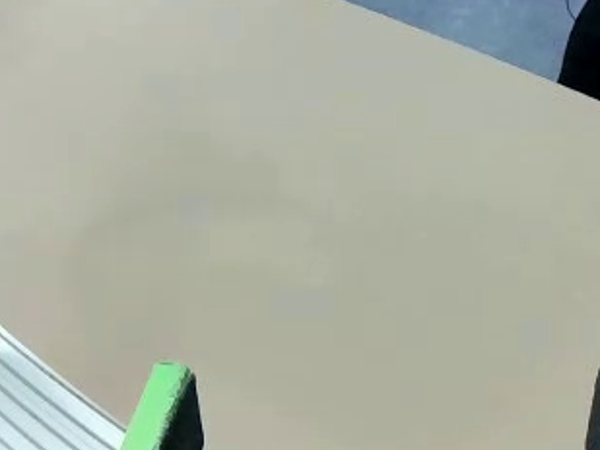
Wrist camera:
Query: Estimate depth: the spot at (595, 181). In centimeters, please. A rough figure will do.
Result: Around 74cm.
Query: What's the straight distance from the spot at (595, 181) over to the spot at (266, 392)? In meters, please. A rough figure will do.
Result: Approximately 0.43m.
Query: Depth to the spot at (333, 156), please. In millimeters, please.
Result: Approximately 815mm.
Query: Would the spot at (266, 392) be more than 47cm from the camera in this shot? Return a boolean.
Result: True
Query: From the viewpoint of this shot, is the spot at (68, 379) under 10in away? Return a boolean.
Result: False
